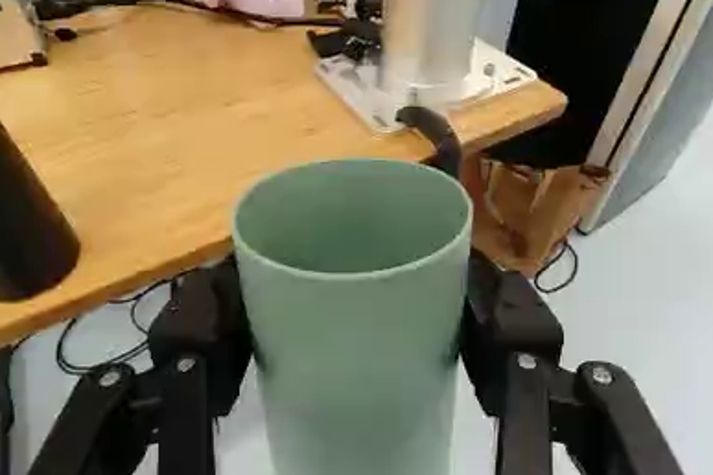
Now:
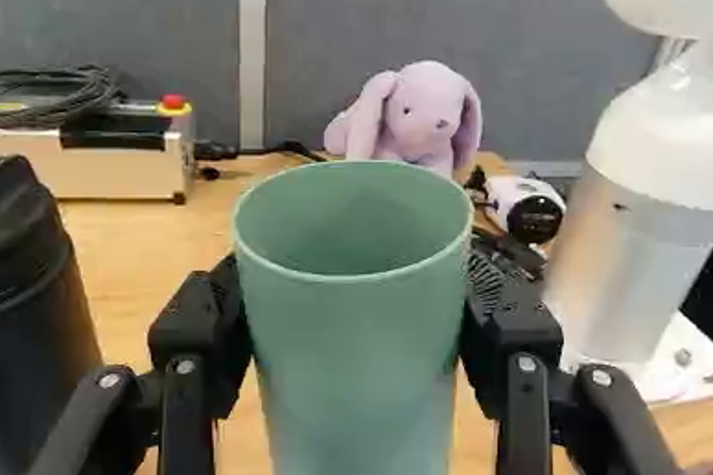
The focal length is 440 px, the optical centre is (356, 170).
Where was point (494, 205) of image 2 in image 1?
[343, 1]
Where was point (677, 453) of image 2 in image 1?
[485, 128]
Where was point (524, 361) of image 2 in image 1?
on the gripper
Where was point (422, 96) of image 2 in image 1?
out of view
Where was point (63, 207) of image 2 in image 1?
out of view
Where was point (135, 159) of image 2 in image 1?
out of view
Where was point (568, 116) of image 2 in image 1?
out of view
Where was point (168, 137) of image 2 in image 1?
out of view
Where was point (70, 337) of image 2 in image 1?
out of view
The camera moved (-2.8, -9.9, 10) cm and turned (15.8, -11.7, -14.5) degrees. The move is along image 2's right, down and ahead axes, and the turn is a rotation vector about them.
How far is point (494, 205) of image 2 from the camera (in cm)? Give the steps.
In image 1: (343, 1)
Lens distortion: small
With the camera's turn undone = (343, 1) rotated by (-15.8, 11.7, 14.5) degrees = (458, 140)
Parallax in y = 140 − 205 = -65 px
Pixels from centre = 140 − 170 = -30 px
Depth = (focal length × move down − pixels from centre × move ahead) ÷ parallax = (440 × (-9.9) − (-30) × 10) ÷ (-65) = (-4356 − (-300)) ÷ (-65) = -4056 ÷ (-65) = 62.4 cm
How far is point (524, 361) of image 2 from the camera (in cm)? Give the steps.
In image 1: it moves with the camera, so can't triangulate
Depth ≈ 12.3 cm
